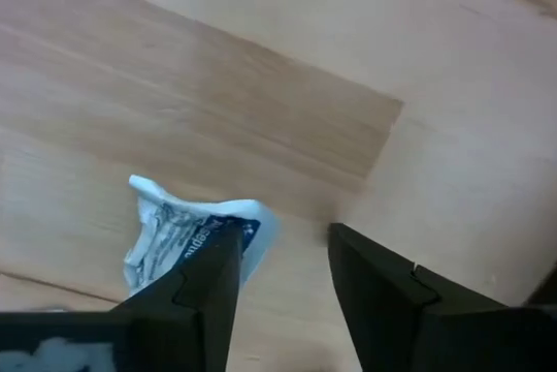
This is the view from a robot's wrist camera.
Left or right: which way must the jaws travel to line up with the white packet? For alignment with the white packet, the direction of travel is left.
